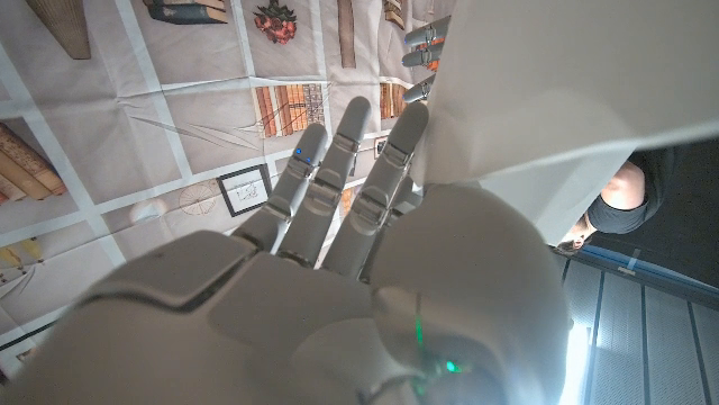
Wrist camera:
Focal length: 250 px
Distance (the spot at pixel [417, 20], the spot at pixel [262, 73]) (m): 0.60
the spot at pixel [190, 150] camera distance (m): 0.49
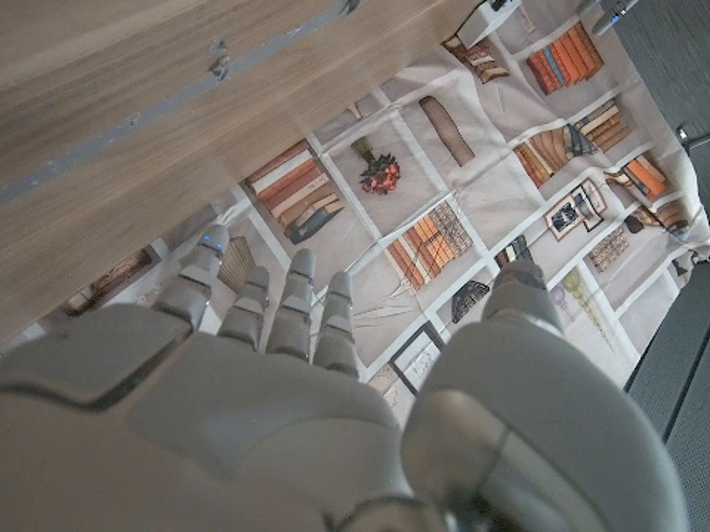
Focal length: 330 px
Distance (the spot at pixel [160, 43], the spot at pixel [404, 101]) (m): 0.57
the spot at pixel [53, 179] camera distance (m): 0.23
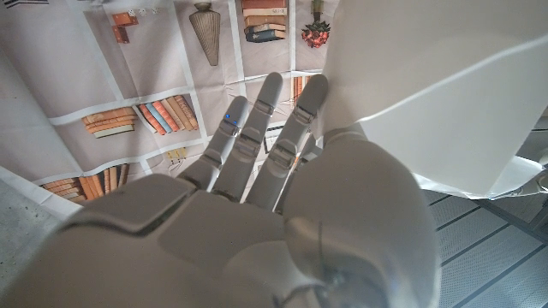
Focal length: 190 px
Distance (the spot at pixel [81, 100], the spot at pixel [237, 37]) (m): 0.43
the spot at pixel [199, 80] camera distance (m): 0.56
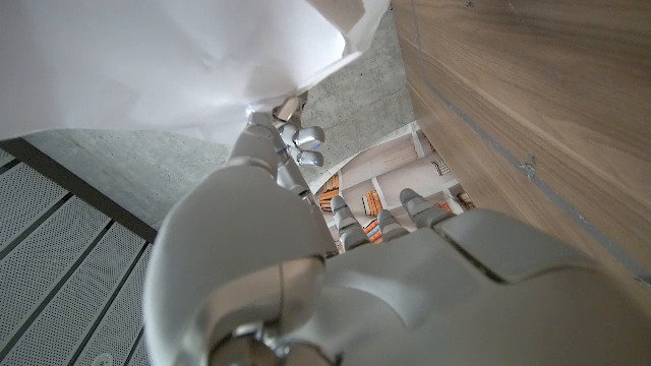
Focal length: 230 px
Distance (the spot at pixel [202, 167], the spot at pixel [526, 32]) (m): 1.15
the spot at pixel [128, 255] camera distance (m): 1.18
